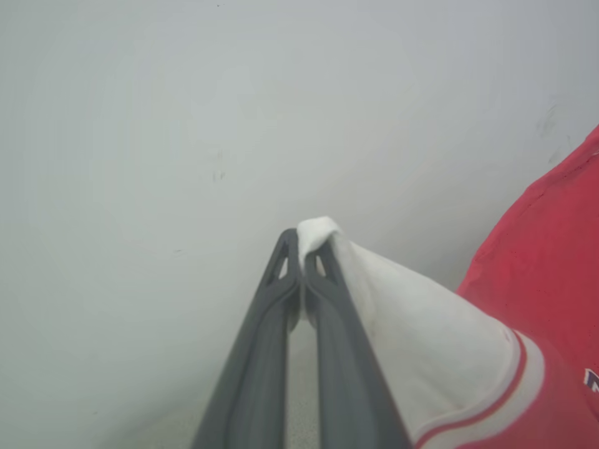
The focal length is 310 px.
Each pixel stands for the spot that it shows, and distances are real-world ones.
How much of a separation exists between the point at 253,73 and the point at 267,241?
0.279 meters

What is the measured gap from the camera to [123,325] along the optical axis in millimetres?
555

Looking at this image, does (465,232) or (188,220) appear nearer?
(188,220)

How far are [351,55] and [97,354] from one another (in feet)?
2.251

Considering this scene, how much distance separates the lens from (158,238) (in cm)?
52.0

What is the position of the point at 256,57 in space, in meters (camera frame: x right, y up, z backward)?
(-0.066, 0.259, -0.463)

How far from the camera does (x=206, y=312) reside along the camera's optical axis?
57.7 cm

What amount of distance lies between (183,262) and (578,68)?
881 mm

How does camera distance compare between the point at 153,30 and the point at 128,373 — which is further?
the point at 128,373

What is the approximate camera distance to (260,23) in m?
0.450

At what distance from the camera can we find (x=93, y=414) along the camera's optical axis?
60.1 centimetres

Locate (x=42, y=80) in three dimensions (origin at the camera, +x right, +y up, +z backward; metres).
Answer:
(-0.357, 0.201, -0.421)

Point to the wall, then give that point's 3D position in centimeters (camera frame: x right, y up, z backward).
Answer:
(105, 125), at (-28.5, 14.7, -45.4)

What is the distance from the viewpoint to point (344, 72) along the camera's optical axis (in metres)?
0.493

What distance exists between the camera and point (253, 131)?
1.627 ft

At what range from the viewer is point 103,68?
0.431m

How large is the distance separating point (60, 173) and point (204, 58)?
275mm

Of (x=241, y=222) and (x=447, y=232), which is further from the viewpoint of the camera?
(x=447, y=232)
